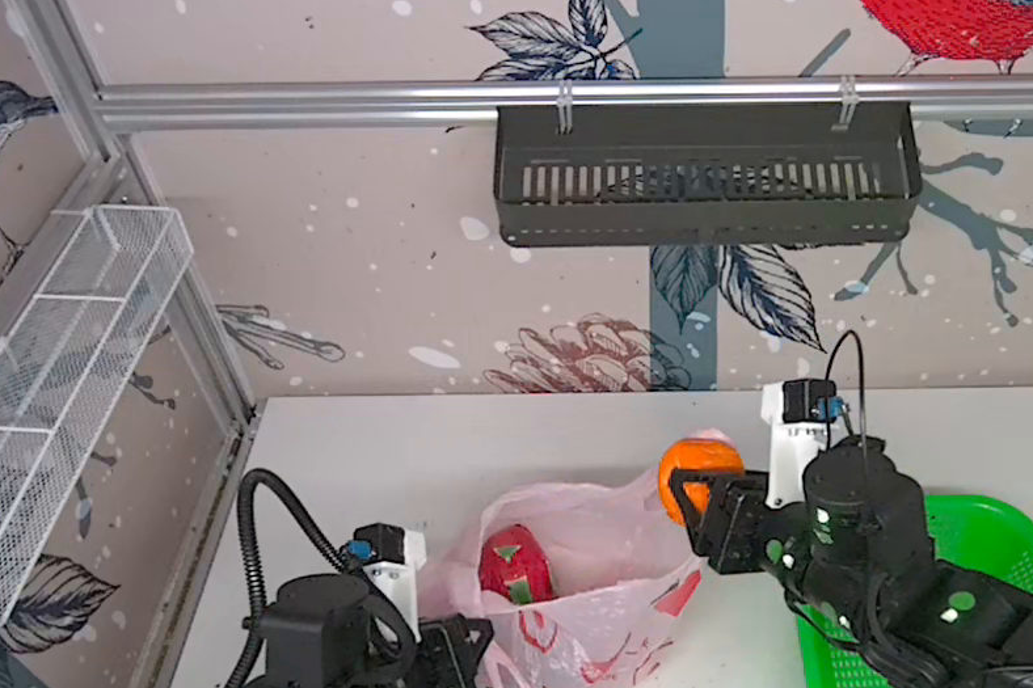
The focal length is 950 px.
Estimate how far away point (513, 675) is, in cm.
80.9
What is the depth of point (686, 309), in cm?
120.5
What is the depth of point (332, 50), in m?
0.94
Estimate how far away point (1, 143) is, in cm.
86.3
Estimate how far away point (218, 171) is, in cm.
104.3
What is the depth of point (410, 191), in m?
1.09
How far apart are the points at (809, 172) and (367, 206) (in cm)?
49.6
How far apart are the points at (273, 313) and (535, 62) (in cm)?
47.4
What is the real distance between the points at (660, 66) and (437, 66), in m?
0.23
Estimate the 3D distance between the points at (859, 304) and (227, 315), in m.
0.79
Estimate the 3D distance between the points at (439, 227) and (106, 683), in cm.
61.4
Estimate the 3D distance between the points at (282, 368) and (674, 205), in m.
0.56
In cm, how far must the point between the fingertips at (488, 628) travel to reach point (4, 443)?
42.3
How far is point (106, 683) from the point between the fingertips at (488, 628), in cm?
48.7
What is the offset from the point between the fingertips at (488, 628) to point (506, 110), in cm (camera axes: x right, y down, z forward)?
-0.4, -48.9, 13.5
